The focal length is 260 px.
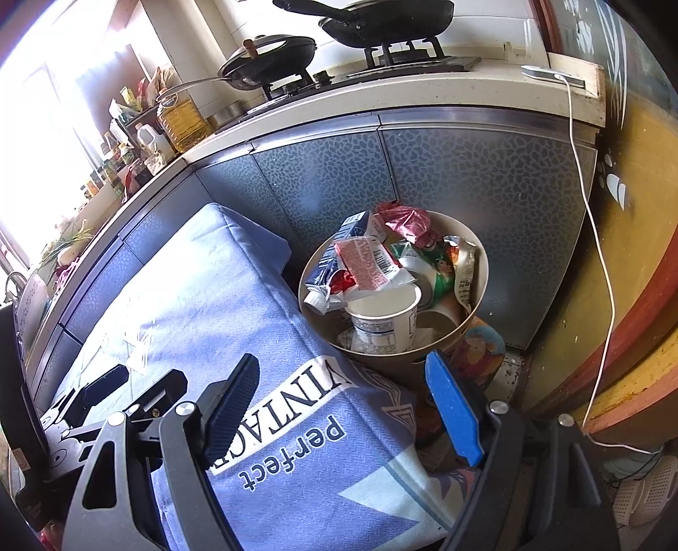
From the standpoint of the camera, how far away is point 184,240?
0.395m

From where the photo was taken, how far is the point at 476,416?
0.068 metres

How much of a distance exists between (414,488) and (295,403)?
102 mm

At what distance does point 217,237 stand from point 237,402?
32.4 cm

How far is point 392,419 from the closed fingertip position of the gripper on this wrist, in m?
0.084

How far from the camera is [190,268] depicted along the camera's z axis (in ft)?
1.047

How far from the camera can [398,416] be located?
194 millimetres

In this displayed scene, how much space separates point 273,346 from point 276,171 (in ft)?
1.648

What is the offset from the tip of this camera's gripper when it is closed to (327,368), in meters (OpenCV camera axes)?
(-0.011, 0.022, 0.051)

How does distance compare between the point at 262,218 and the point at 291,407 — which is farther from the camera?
the point at 262,218

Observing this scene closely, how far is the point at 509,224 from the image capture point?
35.8cm

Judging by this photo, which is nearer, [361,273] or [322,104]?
[361,273]

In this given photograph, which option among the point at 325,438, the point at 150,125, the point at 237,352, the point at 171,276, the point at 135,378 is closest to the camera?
the point at 325,438

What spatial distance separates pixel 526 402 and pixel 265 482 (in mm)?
588

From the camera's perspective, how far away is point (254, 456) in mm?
159

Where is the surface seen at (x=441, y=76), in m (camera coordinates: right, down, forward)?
(0.132, -0.275, 0.238)

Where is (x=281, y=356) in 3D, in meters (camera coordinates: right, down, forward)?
(-0.047, 0.054, 0.194)

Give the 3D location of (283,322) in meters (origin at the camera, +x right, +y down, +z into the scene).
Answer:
(-0.048, 0.030, 0.215)

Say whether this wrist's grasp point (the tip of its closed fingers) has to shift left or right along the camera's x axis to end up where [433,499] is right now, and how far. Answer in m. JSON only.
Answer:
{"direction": "right", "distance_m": 0.056}

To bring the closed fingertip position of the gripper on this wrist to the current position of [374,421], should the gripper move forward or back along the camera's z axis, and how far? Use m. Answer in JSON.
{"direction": "forward", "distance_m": 0.023}

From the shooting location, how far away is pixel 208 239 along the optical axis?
1.168 ft

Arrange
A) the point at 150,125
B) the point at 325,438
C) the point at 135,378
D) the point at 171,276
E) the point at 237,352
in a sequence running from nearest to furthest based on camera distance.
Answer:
the point at 325,438 → the point at 237,352 → the point at 135,378 → the point at 171,276 → the point at 150,125

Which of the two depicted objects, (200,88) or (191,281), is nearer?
(191,281)

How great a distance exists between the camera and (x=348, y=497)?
12.5 centimetres

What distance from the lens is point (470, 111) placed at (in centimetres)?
25.6

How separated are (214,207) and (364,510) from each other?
0.518m
